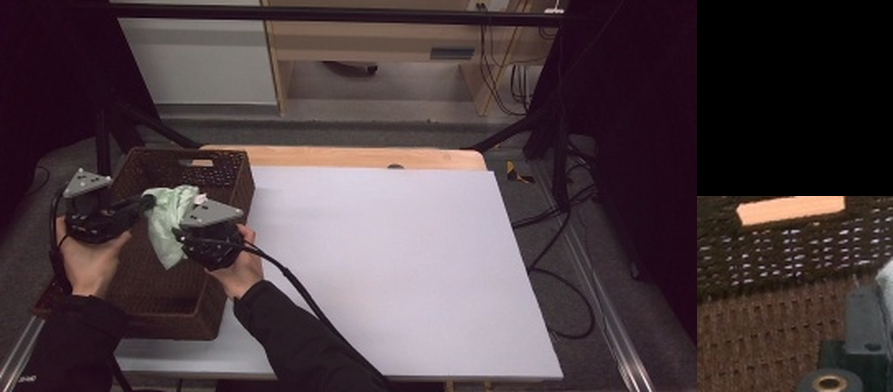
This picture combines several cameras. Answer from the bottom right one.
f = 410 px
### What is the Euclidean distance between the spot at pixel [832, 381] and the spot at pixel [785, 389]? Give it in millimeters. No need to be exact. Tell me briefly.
Around 233 millimeters, point to point.

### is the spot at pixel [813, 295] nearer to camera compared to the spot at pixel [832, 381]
No

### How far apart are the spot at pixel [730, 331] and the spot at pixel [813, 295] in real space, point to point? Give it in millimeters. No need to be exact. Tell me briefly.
Roughly 75 millimeters in a straight line.

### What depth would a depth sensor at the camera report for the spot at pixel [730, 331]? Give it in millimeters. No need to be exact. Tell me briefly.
Maybe 338 millimeters.

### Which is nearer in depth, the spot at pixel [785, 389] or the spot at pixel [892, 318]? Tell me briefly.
Going with the spot at pixel [892, 318].

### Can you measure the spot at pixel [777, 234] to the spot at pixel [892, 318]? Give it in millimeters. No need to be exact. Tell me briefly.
Somewhere around 245 millimeters.

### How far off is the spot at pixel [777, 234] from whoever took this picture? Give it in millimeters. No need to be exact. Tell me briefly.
Around 330 millimeters.

